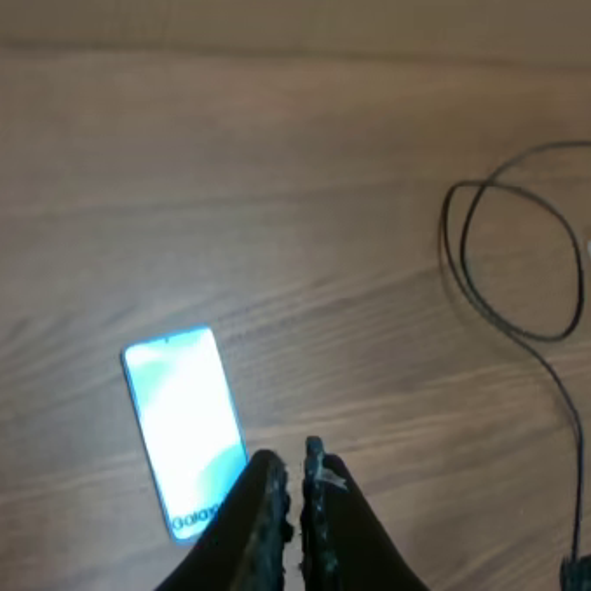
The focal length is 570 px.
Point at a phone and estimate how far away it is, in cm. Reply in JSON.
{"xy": [171, 363], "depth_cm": 46.8}
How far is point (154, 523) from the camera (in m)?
0.435
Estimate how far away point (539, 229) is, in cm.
67.6
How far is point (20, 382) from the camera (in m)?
0.431
